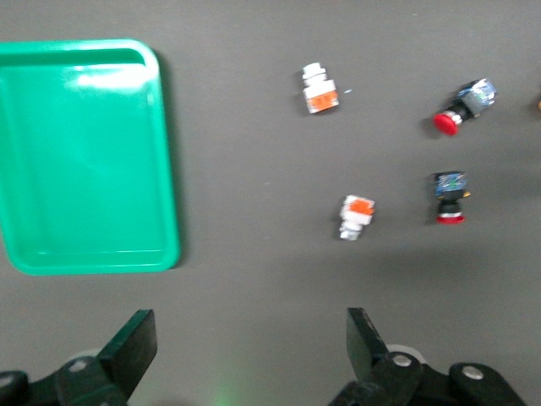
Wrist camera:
**Question:** Using the camera on the wrist, should the hand be nudged up or down to point right at the green tray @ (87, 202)? Answer in a sentence.
**Answer:** Aiming the end effector at the green tray requires, in the camera image, a move up.

**Question:** Operator check: the green tray left or right of TCP? Answer in a sentence.
**Answer:** The green tray is positioned to the gripper's left.

**Question:** What's the approach-axis offset to the green tray from the fingertips? Answer in a sentence.
**Answer:** Moving straight along its axis, the tool tip reaches the level of the green tray after 34.6 cm.

